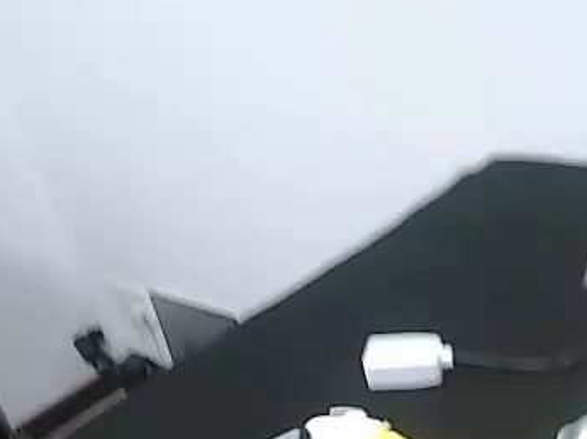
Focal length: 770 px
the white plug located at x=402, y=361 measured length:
0.056 meters
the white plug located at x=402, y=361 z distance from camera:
0.480 meters
